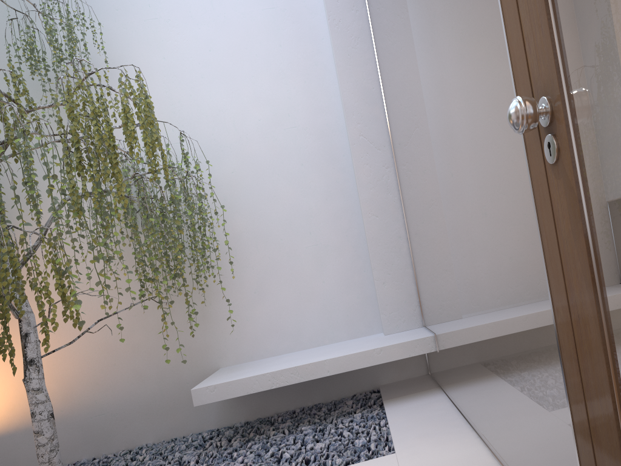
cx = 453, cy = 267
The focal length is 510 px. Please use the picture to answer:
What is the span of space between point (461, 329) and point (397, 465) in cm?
65

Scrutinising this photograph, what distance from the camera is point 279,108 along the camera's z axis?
3.72 meters

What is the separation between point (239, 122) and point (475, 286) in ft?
8.64

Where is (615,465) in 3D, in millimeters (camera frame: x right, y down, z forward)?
(325, 389, 1003)

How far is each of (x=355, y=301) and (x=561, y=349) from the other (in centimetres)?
282

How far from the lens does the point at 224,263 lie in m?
3.63

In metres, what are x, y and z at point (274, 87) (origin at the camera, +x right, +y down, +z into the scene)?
(-1.33, -1.31, 3.71)

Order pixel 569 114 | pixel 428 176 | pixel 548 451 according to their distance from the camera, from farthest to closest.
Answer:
pixel 428 176 > pixel 548 451 > pixel 569 114

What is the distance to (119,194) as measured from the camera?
2514 mm

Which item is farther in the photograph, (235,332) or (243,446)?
(235,332)

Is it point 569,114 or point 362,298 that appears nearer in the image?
point 569,114

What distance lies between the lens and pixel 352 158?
11.9 feet

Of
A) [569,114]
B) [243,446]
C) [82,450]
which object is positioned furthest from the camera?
[82,450]

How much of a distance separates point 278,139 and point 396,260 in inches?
49.1

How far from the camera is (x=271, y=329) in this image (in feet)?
12.1

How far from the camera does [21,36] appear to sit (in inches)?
134

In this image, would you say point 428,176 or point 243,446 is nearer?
point 428,176

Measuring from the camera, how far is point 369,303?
383 cm

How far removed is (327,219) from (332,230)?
9 cm

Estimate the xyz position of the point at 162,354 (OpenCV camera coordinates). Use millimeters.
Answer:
(-2015, 602, 3548)

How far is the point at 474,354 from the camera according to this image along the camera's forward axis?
2156 mm

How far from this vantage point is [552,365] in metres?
1.27

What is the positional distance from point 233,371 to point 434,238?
5.66 ft
